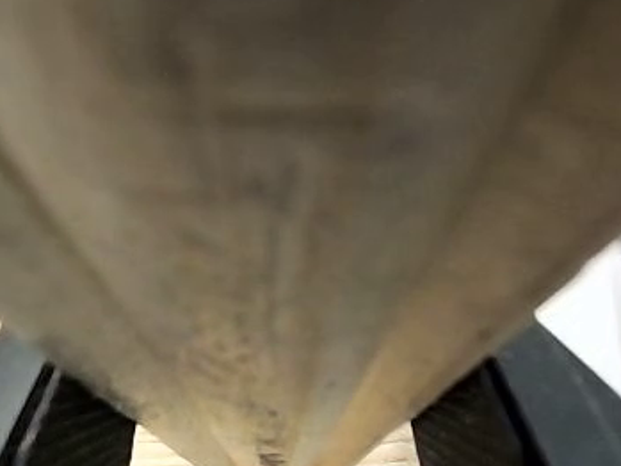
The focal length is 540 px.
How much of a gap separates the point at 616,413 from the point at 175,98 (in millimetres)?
58

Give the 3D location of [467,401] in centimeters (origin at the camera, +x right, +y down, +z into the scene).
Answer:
(1.8, 2.0, 6.8)

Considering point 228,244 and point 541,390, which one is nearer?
point 228,244

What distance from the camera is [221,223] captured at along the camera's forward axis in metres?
0.042

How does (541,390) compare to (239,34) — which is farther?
(541,390)

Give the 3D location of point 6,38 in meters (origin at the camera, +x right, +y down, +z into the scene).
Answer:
(-0.019, -0.012, 0.031)

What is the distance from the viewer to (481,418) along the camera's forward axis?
66 millimetres

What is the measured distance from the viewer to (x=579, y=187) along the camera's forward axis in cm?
4.1

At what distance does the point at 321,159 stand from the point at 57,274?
0.027 metres

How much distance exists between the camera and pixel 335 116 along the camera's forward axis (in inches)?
1.41

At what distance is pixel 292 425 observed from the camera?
2.90 inches

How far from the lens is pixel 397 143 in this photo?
0.037 m

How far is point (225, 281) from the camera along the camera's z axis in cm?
4.8

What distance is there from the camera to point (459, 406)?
0.070m

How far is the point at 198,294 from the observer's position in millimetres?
49

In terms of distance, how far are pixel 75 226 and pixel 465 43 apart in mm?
32

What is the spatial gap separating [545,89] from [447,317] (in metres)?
0.025

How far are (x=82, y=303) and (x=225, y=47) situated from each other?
1.23 inches

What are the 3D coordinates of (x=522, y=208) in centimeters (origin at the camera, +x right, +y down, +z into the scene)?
(1.6, -0.2, 4.3)

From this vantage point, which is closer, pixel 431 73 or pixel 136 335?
pixel 431 73

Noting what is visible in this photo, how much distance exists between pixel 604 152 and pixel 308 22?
0.023 meters
